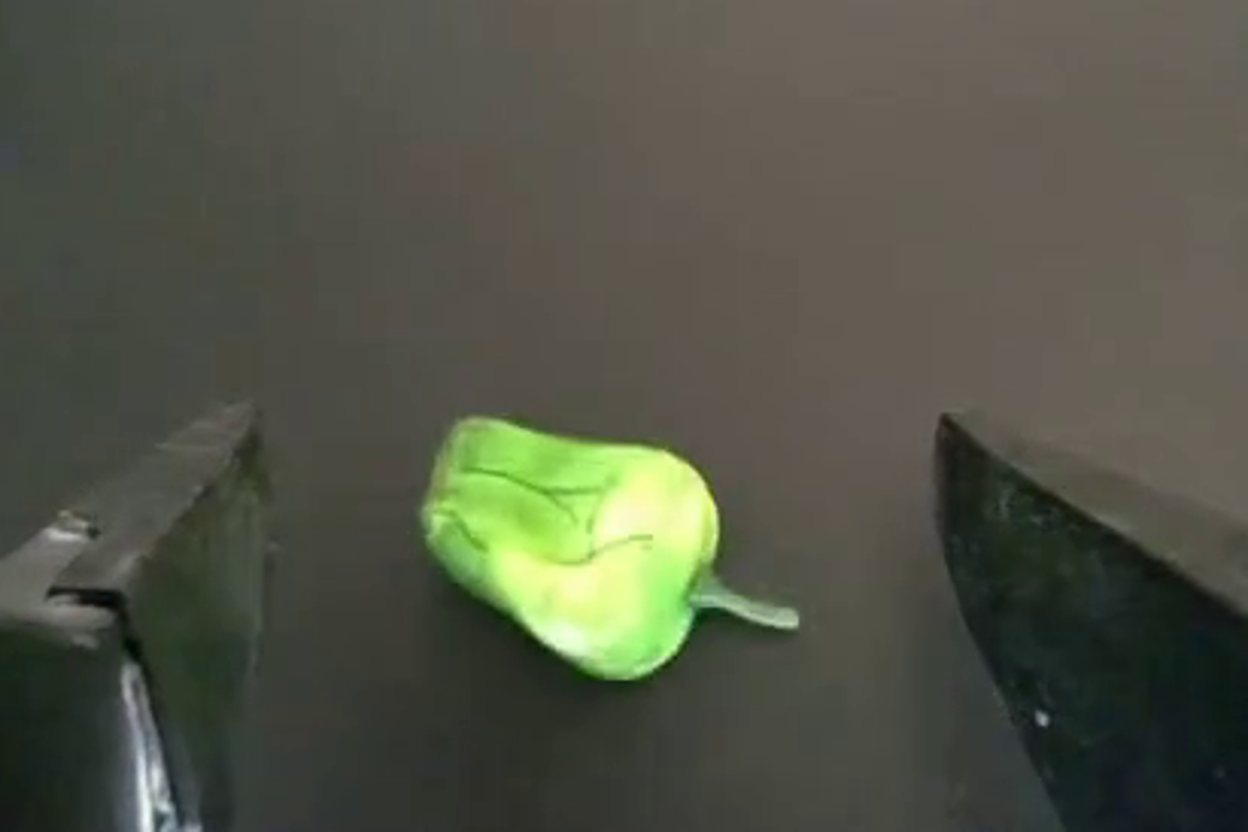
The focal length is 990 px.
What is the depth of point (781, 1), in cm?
17.7
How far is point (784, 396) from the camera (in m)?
0.141
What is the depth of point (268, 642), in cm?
14.4
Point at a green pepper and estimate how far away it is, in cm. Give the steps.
Location: (572, 551)
Edge pixels: (589, 676), (630, 443)
Span in the image = sqrt((630 - 589)**2 + (676 - 443)**2) = 237 px
Physical span ~ 2.9 cm
Depth = focal length * physical span / span in the image = 990 * 2.9 / 237 = 12.1 cm
